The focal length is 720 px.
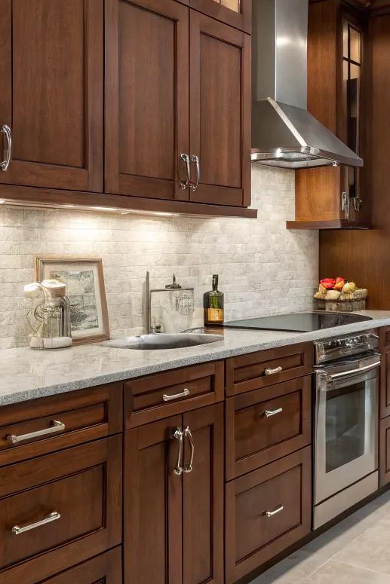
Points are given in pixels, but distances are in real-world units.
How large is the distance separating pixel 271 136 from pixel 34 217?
124 cm

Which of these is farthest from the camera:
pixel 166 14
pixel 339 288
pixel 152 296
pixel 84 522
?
pixel 339 288

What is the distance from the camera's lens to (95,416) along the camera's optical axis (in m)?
1.95

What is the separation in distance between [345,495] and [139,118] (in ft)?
6.40

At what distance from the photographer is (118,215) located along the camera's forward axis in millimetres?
2940

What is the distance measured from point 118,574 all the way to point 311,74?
9.59 ft

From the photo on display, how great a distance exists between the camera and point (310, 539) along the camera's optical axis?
10.6 feet

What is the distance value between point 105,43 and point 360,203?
2.23 m

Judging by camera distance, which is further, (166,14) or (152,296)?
(152,296)

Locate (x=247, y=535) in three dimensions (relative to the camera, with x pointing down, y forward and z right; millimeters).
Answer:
(877, 2643, 189)

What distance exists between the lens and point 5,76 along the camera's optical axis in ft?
6.63

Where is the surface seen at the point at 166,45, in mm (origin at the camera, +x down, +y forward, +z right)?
(-913, 2617, -106)

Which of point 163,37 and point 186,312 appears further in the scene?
point 186,312

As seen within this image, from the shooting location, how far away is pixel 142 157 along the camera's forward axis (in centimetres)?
253

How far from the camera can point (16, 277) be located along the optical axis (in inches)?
98.1

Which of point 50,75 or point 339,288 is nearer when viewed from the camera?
point 50,75

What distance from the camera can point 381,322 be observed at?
11.6ft

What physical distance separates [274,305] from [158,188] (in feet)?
5.17

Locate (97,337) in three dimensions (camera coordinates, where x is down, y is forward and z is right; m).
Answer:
(0.17, 2.78, -0.37)

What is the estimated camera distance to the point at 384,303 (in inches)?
165

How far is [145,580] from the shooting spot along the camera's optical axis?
215 centimetres

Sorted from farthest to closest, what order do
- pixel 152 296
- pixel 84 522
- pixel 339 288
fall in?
pixel 339 288 > pixel 152 296 > pixel 84 522

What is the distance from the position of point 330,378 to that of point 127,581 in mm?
1360
